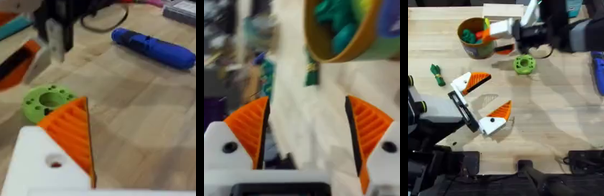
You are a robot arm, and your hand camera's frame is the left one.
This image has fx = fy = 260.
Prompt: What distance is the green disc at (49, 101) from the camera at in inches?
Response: Its depth is about 17.1in.

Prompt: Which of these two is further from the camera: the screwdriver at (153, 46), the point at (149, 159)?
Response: The screwdriver at (153, 46), by depth.

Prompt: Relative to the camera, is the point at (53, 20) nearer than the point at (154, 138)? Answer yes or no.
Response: yes

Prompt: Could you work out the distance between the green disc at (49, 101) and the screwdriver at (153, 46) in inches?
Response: They're about 11.0in apart.

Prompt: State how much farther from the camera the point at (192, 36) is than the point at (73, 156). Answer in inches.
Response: by 24.6in

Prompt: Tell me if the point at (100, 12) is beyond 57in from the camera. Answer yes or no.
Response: no

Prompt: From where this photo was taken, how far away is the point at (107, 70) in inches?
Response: I'd estimate 21.5in.

